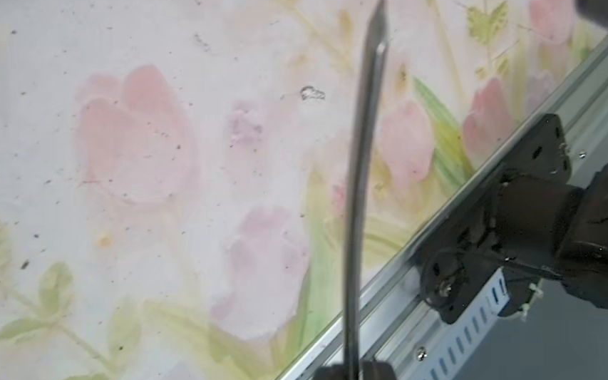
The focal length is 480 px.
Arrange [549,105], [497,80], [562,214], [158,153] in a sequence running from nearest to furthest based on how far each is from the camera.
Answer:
1. [158,153]
2. [562,214]
3. [497,80]
4. [549,105]

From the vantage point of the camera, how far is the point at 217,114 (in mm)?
265

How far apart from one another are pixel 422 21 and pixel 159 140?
0.644ft

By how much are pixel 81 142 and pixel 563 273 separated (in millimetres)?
298

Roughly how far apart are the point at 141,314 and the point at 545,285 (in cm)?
38.4

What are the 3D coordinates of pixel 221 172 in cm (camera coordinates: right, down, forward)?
(-4.4, -1.1, 27.4)

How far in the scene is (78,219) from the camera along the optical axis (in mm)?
242

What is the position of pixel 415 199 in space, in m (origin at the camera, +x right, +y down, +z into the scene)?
(0.085, 0.006, 0.358)

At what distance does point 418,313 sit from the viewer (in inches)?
14.92

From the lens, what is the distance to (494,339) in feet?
1.445

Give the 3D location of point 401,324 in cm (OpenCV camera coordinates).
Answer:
(7.6, 9.3, 37.2)

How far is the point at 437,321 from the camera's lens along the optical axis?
391 millimetres

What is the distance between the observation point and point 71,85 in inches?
8.92

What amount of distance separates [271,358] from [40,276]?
14.1 cm

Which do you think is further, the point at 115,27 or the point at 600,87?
the point at 600,87

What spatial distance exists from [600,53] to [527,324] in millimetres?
271

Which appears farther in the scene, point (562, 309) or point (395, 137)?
point (562, 309)

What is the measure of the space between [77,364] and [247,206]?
107 millimetres

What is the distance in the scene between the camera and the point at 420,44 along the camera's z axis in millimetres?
332

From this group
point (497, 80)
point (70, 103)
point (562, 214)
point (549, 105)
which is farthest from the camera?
point (549, 105)

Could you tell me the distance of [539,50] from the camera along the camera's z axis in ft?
1.339

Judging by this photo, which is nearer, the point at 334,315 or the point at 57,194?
the point at 57,194

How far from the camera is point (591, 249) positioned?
289mm
